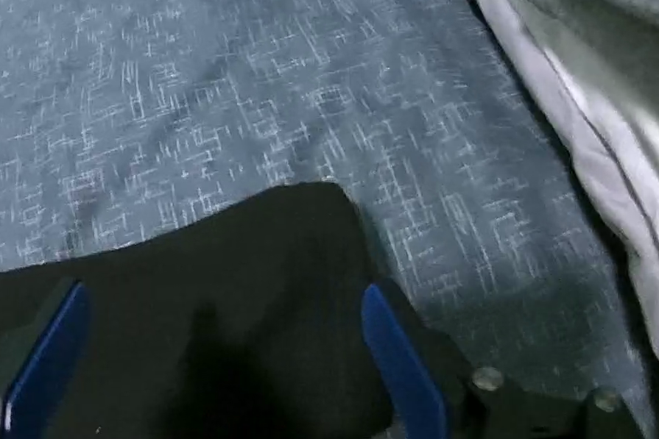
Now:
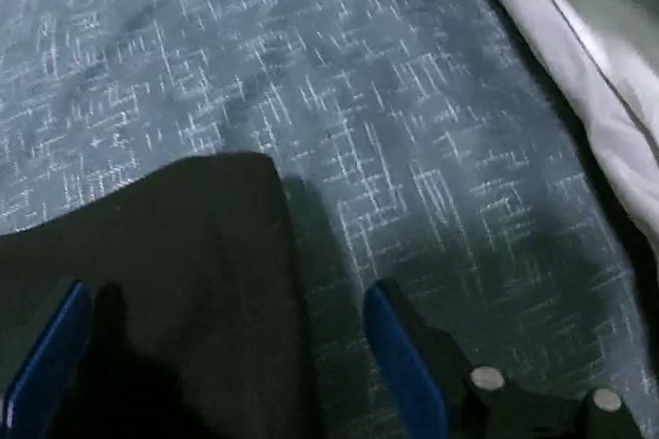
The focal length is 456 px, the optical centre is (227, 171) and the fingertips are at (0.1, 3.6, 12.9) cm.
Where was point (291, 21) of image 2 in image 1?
[342, 77]
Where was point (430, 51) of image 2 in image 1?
[452, 100]
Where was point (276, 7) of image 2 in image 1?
[329, 64]
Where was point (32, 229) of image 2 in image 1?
[129, 246]
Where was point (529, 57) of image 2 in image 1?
[529, 102]
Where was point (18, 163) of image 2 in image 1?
[113, 191]
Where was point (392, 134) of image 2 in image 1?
[423, 167]
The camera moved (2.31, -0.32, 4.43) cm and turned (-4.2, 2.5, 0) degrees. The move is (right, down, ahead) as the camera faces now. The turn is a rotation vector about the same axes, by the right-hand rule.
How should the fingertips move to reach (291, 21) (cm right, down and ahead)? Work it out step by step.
In image 1: (342, 77)
Lens distortion: too large to triangulate
Depth ≈ 18.6 cm
Right of the camera ≈ 2.7 cm
Down from the camera ≈ -6.4 cm
From the fingertips = (right, down, depth) - fingertips = (2.7, -6.4, 18.6) - (0.1, 3.6, 12.9) = (2.6, -10.0, 5.7) cm
Is that point where the fingertips would close? no
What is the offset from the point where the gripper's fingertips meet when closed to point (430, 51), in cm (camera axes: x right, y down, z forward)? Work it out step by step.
In image 1: (452, 100)
Lens distortion: too large to triangulate
Depth ≈ 16.6 cm
Right of the camera ≈ 8.2 cm
Down from the camera ≈ -4.8 cm
From the fingertips = (right, down, depth) - fingertips = (8.2, -4.8, 16.6) - (0.1, 3.6, 12.9) = (8.1, -8.4, 3.7) cm
Is that point where the fingertips would close? no
